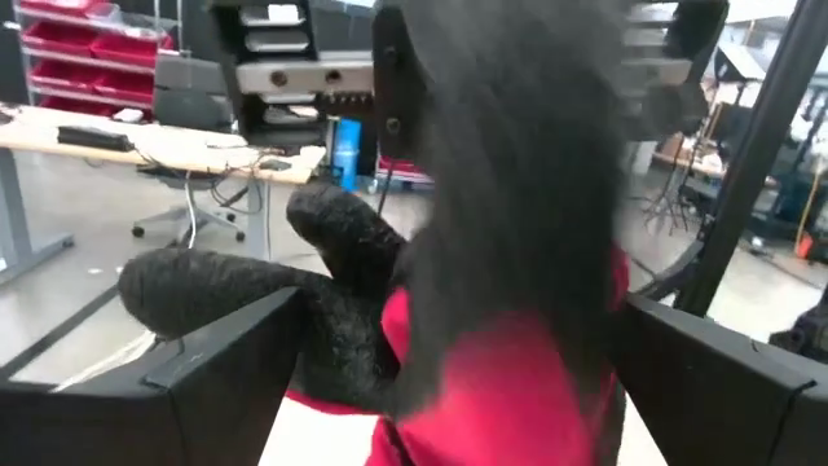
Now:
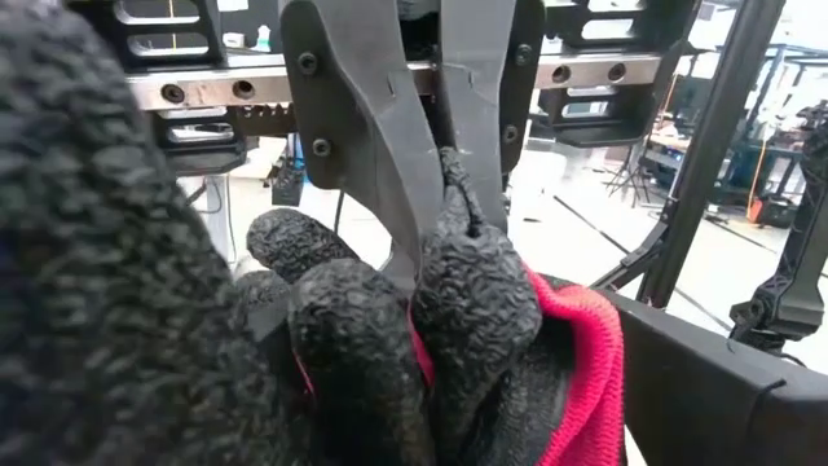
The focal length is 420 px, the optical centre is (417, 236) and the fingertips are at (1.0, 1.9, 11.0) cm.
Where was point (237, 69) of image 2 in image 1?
[327, 61]
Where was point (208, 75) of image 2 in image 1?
[306, 65]
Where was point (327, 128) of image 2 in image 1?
[401, 108]
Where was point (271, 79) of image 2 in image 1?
[356, 69]
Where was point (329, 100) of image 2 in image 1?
[405, 85]
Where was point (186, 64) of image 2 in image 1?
[288, 56]
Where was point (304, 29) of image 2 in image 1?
[390, 28]
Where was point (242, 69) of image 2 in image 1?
[332, 61]
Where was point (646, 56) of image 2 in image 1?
[678, 61]
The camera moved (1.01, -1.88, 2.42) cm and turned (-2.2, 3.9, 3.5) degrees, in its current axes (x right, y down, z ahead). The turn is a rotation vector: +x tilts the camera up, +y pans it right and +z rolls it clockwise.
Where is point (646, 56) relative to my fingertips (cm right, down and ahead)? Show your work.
In image 1: (678, 61)
Lens distortion: small
Corrected for the turn = (678, 61) rotated by (2.2, -3.9, -3.5) degrees = (633, 34)
Shift in y = 34 - 56 = -22 px
Pixels from centre = 34 - 236 = -202 px
Depth = (focal length * move down - pixels from centre * move ahead) / shift = (420 * (-1.88) - (-202) * 2.42) / (-22) = (-789.6 - (-488.84)) / (-22) = -300.76 / (-22) = 13.7 cm
Right of the camera ≈ 7.6 cm
Down from the camera ≈ -6.0 cm
From the fingertips = (right, down, depth) - fingertips = (7.6, -6.0, 13.7) - (1.0, 1.9, 11.0) = (6.6, -7.9, 2.7) cm
Between the fingers? no
